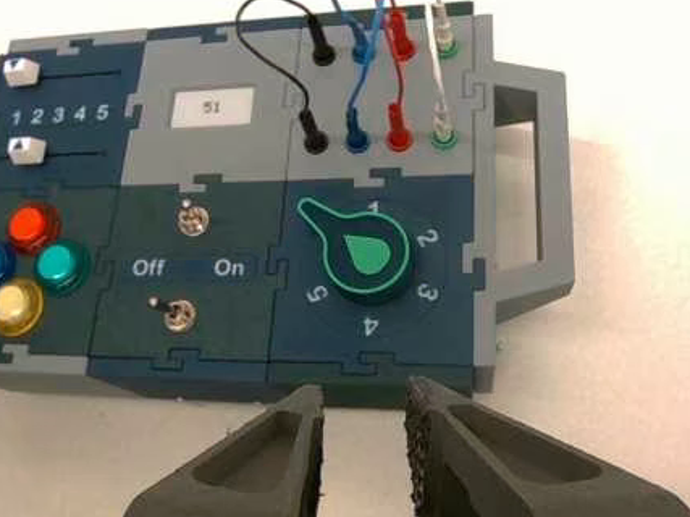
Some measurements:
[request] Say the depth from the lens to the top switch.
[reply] ~14.7 inches
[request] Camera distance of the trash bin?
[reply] This photo doesn't show any trash bin.
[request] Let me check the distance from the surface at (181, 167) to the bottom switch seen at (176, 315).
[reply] ~3.5 inches
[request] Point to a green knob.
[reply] (367, 252)
